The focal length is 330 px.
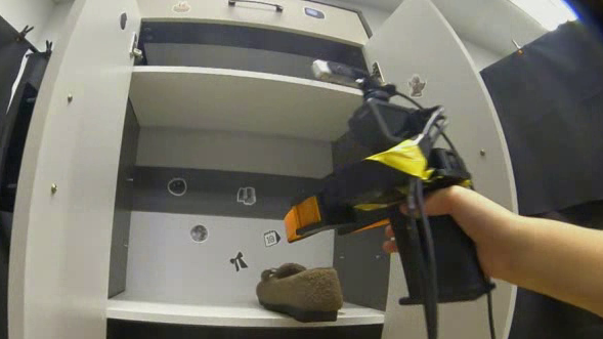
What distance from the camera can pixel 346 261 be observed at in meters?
0.742

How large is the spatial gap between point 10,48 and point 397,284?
135.3cm

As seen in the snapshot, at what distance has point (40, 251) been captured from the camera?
0.615ft

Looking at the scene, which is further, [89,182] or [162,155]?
[162,155]

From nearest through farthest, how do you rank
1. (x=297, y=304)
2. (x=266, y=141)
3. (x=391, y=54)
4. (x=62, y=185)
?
(x=62, y=185) → (x=297, y=304) → (x=391, y=54) → (x=266, y=141)

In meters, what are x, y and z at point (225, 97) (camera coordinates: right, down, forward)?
(-0.149, -0.177, 0.678)

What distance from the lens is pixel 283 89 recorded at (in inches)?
25.75

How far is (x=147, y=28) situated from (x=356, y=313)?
0.791 m

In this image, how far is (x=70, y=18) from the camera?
0.250 metres

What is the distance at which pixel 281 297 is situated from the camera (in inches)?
19.44

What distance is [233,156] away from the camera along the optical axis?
0.809 m

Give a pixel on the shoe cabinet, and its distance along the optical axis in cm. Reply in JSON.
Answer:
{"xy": [244, 99], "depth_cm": 69.0}

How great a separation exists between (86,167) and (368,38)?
0.693 meters

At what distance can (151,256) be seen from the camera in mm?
670

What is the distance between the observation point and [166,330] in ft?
1.917

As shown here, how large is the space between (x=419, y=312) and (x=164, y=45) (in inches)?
31.83

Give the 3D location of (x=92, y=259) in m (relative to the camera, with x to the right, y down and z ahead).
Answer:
(-0.255, 0.121, 0.328)

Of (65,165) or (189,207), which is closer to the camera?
(65,165)
